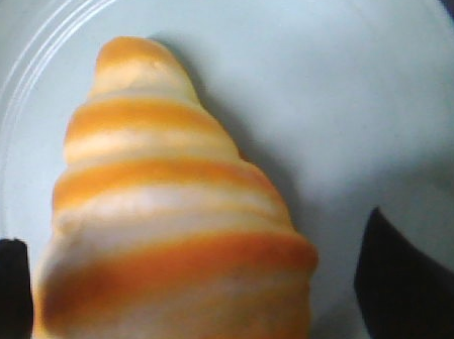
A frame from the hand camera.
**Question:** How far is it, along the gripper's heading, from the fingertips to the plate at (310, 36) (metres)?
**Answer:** The plate at (310, 36): 0.068 metres.

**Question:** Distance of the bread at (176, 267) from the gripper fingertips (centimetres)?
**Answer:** Estimated at 0.6 centimetres.

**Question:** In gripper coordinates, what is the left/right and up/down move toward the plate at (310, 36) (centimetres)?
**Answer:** It's 3.9 centimetres right and 4.4 centimetres up.

